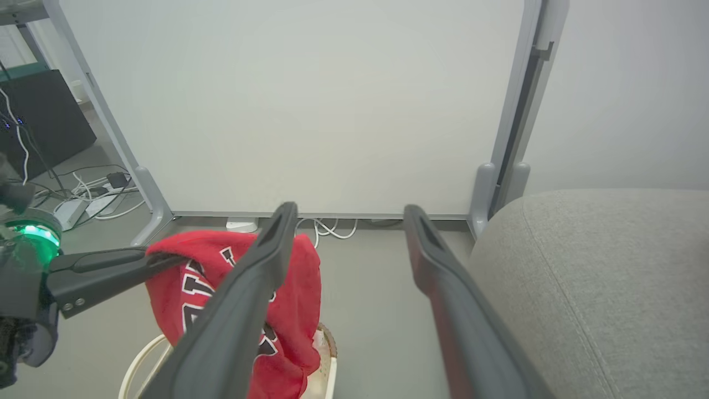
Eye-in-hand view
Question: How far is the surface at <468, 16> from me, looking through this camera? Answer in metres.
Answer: About 0.488 metres.

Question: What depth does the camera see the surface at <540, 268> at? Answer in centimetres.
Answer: About 28.8 centimetres.

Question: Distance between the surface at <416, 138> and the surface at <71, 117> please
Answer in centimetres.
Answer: About 213.6 centimetres.

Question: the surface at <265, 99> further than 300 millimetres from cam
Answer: Yep.

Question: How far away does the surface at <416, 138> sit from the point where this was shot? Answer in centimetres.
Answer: About 63.5 centimetres.

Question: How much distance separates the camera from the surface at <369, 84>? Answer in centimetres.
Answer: About 57.7 centimetres.

